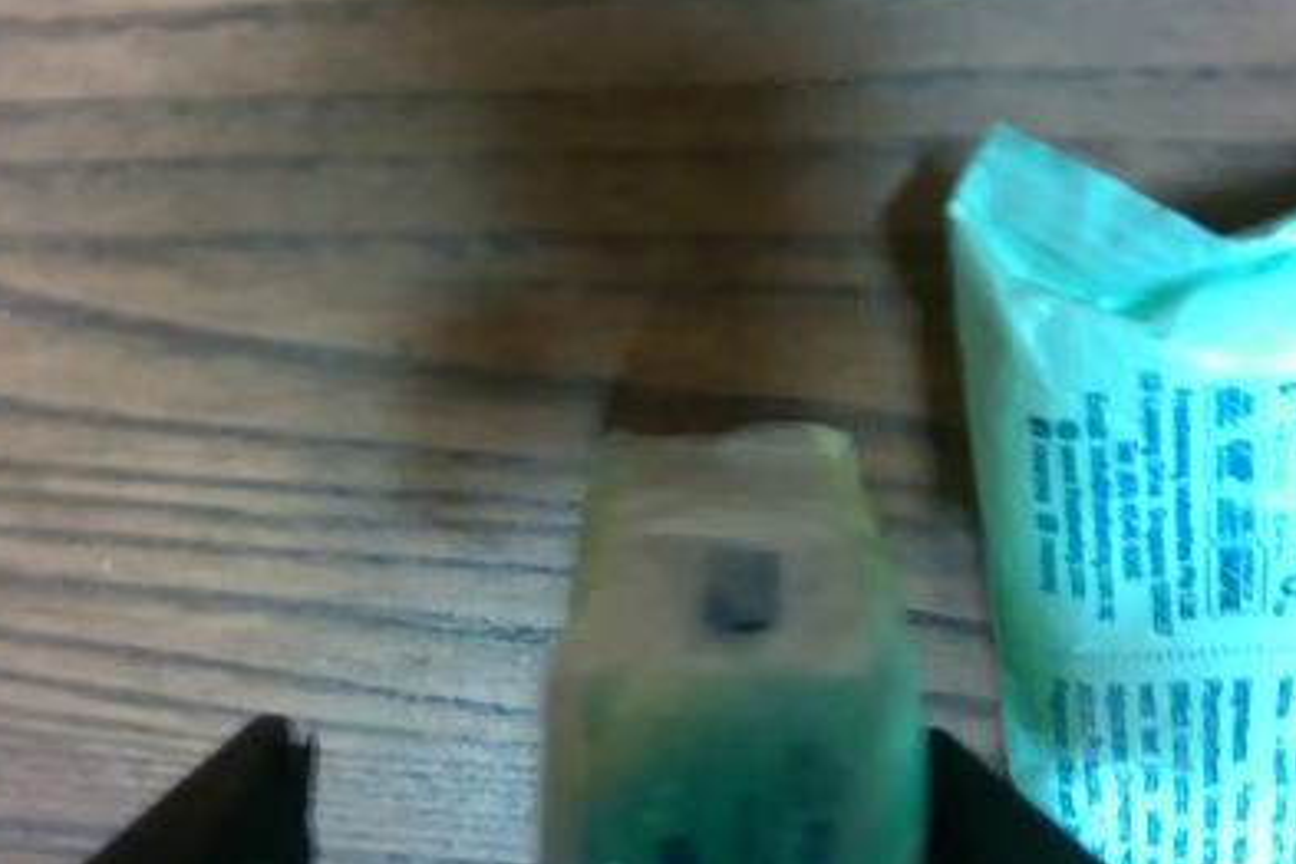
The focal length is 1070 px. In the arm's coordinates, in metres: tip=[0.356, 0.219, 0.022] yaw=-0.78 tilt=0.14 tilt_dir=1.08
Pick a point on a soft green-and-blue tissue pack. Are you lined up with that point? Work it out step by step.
Soft green-and-blue tissue pack: at (733, 766)
Where the gripper would land: (631, 779)
Offset right in the image ≈ 0.007 m
Offset up in the image ≈ 0.017 m
Image right, in the arm's axes = (cos(yaw), sin(yaw)) = (cos(-0.78), sin(-0.78)) = (0.711, -0.703)
Image up, in the arm's axes = (-sin(yaw), cos(yaw)) = (0.703, 0.711)
Move = offset right × image right + offset up × image up = 0.007 × (0.711, -0.703) + 0.017 × (0.703, 0.711) = (0.017, 0.007) m
Target = tip + move = (0.356, 0.219) + (0.017, 0.007) = (0.373, 0.226) m
Length of the move = √(0.017² + 0.007²) = 0.018 m
Lined up (within 0.02 m)? 0.018 < 0.02, so yes
